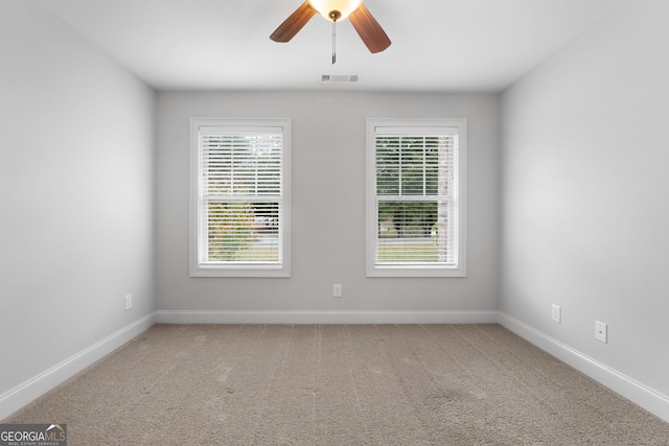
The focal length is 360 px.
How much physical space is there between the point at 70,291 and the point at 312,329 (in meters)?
2.11

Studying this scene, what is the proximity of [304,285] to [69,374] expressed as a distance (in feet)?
6.97

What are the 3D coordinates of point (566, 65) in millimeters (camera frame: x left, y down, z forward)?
(-1862, -1270, 2930)

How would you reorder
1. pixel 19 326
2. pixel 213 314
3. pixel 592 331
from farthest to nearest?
pixel 213 314, pixel 592 331, pixel 19 326

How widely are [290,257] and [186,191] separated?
133 centimetres

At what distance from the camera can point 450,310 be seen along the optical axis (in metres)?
4.01

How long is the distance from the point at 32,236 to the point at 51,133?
710 mm

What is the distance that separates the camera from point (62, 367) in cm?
256

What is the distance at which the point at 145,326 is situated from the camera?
3756mm

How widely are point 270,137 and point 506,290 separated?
9.97 ft

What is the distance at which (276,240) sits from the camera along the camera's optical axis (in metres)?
4.04

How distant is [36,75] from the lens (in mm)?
2330

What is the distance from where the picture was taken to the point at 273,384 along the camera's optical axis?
2510 mm

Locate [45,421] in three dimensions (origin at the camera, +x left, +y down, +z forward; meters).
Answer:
(1.63, 1.12, 2.06)

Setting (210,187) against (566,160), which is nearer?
(566,160)

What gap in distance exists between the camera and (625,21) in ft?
7.72

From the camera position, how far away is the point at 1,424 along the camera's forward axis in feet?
6.64

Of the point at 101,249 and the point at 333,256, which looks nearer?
the point at 101,249

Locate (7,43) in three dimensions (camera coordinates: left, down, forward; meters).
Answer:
(1.91, -1.05, 2.13)

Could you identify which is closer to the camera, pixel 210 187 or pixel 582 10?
pixel 582 10

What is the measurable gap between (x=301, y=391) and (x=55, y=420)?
55.5 inches

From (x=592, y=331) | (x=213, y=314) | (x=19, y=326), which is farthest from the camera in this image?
(x=213, y=314)

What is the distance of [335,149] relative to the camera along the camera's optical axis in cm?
398
